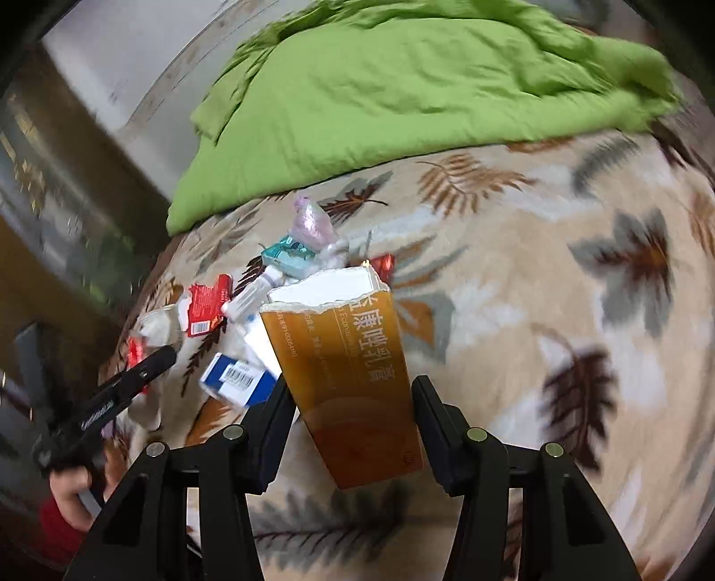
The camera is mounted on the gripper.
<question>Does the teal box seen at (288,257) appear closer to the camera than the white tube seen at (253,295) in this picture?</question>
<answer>No</answer>
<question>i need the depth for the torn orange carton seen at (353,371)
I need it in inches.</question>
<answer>The z-distance from the camera to the torn orange carton seen at (353,371) is 3.8in.</answer>
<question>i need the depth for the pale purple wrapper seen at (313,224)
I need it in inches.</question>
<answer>The distance between the lens and the pale purple wrapper seen at (313,224) is 8.1in.</answer>
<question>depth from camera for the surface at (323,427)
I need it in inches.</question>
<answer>The distance between the lens and the surface at (323,427) is 4.1in.</answer>
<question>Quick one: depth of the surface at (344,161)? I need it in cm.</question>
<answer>From the viewpoint of this photo, the surface at (344,161) is 40.6cm away.</answer>
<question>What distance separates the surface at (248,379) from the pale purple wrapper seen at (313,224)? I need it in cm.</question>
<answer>From the surface at (248,379) to the pale purple wrapper seen at (313,224) it is 13.5cm.</answer>
